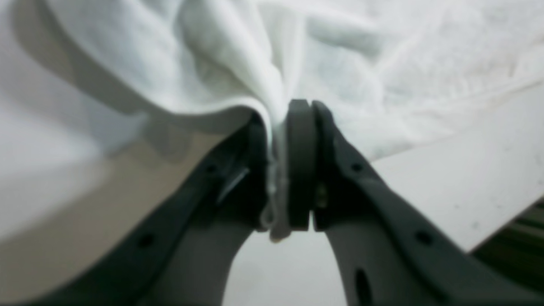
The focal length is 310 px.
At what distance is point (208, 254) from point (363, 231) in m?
0.039

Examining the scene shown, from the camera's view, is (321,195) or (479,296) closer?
(479,296)

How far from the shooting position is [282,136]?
0.100 metres

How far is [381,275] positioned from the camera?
6.8 cm

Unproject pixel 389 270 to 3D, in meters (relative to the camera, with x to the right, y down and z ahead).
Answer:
(0.025, 0.025, 0.064)

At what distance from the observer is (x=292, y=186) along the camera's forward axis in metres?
0.095

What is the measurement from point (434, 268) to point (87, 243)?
121mm

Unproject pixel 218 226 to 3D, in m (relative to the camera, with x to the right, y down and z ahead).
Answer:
(-0.014, 0.019, 0.081)

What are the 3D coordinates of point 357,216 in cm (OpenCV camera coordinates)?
(2.2, 1.6, 7.8)

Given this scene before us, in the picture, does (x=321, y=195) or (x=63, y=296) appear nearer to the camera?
(x=63, y=296)

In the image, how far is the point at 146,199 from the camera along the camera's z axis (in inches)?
4.93

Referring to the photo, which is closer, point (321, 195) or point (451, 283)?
point (451, 283)

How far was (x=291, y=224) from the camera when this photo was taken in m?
0.099

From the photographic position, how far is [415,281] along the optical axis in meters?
0.054

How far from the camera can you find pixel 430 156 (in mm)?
167

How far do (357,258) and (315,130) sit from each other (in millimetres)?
40

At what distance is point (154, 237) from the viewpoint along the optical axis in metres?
0.065

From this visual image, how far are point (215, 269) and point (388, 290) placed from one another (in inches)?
1.76

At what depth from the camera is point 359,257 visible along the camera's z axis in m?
0.078

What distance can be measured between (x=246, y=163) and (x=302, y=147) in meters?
0.018

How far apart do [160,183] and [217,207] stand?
5.6cm
